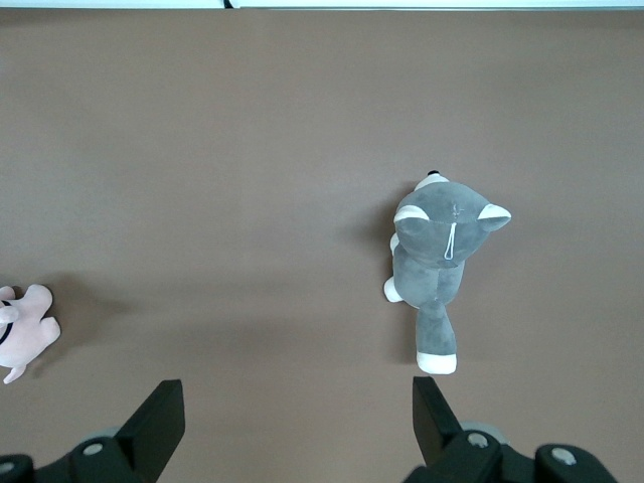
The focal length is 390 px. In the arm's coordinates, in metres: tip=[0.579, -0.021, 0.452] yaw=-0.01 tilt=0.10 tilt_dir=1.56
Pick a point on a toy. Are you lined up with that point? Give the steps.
Toy: pixel (444, 220)
Going straight down, the gripper lands at: (315, 276)
Error right in the picture ≈ 0.156 m
Error up in the picture ≈ 0.079 m
Picture right, in the arm's axes = (cos(yaw), sin(yaw)) = (cos(-0.01), sin(-0.01)) = (1.000, -0.010)
Picture up, in the arm's axes = (-sin(yaw), cos(yaw)) = (0.010, 1.000)
Move = error right · picture right + error up · picture up = 0.156 · (1.000, -0.010) + 0.079 · (0.010, 1.000) = (0.157, 0.077) m
Target = tip + move = (0.579, -0.021) + (0.157, 0.077) = (0.736, 0.056) m
Length of the move = √(0.157² + 0.077²) = 0.175 m
Lined up (within 0.02 m)? 0.175 ≥ 0.02, so no
